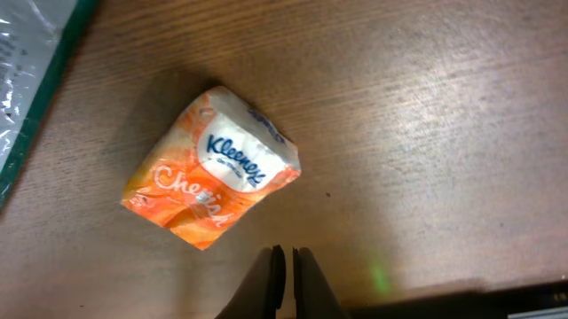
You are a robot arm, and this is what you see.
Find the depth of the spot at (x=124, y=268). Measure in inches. 8.4
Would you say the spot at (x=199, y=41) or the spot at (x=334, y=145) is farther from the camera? spot at (x=334, y=145)
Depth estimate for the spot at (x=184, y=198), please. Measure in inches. 5.2
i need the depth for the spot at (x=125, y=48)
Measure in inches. 4.5
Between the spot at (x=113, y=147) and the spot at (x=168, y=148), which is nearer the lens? spot at (x=168, y=148)
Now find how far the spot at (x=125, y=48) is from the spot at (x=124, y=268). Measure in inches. 6.7
